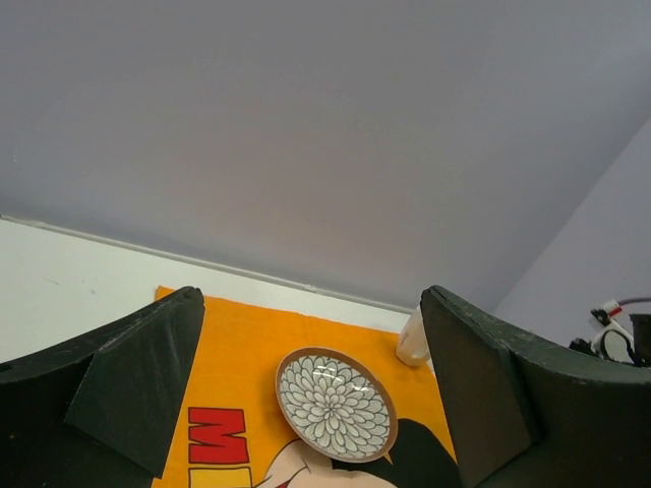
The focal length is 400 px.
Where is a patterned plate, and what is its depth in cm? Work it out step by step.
Position in the image: (333, 402)
Edge pixels: (287, 356), (384, 453)
Size in pixels = sqrt((384 - 287)**2 + (453 - 356)**2) = 137 px
True size ~ 20.3 cm
Distance from the camera = focal length * true size / size in pixels = 400 * 20.3 / 137 = 59.3 cm
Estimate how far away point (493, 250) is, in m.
0.994
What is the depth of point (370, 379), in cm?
68.1
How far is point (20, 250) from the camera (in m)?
0.619
